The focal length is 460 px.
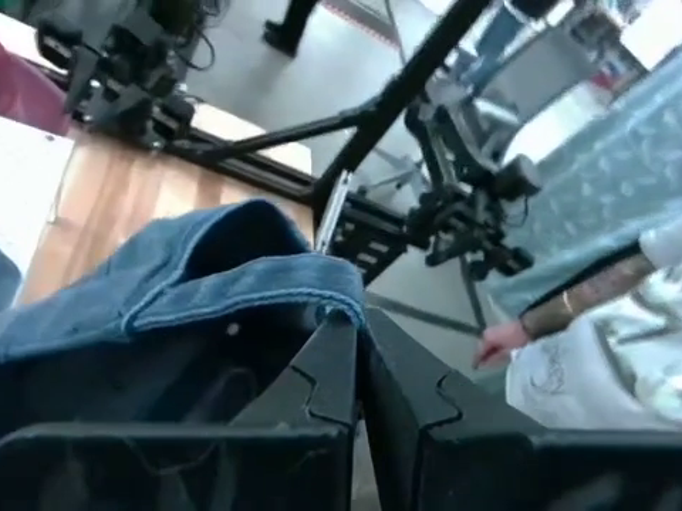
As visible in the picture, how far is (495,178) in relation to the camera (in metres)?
0.801

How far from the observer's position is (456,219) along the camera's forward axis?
786 mm

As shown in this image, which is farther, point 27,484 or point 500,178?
point 500,178

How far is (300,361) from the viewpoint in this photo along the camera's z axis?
0.078 m

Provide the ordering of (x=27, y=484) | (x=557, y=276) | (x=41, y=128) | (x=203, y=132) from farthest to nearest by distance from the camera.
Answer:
(x=557, y=276), (x=203, y=132), (x=41, y=128), (x=27, y=484)

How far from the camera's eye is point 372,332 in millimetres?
93

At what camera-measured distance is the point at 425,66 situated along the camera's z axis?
697 mm

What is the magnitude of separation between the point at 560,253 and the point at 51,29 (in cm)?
282.8

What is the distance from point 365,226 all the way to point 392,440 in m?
0.845

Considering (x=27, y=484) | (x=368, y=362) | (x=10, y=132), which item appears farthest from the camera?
(x=10, y=132)

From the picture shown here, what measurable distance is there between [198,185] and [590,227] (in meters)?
2.489

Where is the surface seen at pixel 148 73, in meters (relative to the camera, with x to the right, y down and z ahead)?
(-0.236, -0.223, 0.549)

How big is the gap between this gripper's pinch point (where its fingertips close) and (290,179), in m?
0.824

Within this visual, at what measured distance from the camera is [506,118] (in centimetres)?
237.2

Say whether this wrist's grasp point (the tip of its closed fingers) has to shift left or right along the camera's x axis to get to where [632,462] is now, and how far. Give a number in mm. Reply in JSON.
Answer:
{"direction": "right", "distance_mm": 18}

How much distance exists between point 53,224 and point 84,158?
14.0 centimetres

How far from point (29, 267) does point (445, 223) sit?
61.4 cm

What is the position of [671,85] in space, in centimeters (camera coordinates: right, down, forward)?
(162.3, -83.6, 234.8)

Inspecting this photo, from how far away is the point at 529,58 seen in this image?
8.672 feet

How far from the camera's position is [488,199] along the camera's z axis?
0.795m

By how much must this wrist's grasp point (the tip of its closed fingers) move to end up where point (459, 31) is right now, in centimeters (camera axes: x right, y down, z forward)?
(16.2, -33.4, 54.5)

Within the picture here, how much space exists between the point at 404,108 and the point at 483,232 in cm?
23.6

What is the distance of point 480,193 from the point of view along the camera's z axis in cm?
80.4

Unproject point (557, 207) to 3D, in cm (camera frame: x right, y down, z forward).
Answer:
(130.6, -28.7, 285.3)

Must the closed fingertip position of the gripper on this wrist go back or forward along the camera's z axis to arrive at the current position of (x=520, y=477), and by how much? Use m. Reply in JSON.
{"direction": "back", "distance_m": 0.071}

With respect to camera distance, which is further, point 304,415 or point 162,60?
point 162,60

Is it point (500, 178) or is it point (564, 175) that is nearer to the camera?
point (500, 178)
